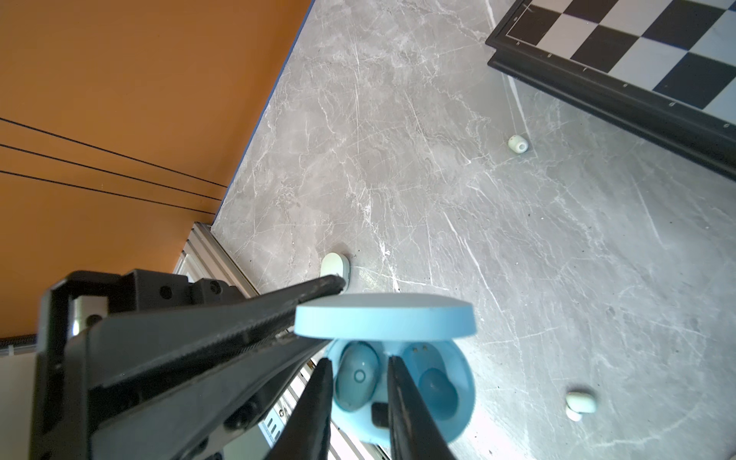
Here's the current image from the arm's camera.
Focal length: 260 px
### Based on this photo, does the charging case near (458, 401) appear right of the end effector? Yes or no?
yes

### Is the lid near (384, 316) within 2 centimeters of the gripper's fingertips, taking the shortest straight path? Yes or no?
no

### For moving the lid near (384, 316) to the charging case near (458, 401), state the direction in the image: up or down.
down

